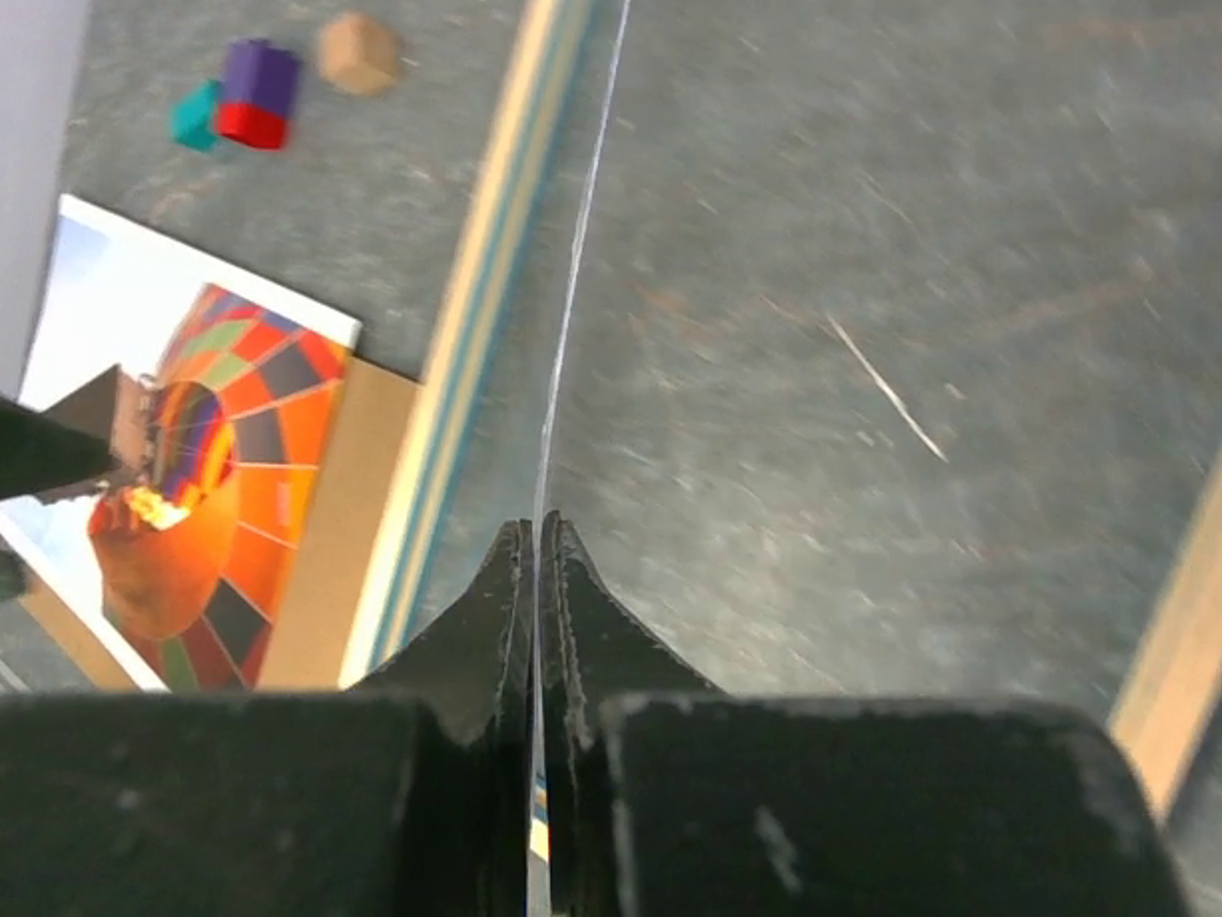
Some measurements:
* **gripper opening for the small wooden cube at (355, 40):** 44 mm
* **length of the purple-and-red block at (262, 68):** 62 mm
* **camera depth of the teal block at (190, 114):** 576 mm
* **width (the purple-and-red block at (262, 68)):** 44 mm
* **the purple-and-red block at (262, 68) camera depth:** 530 mm
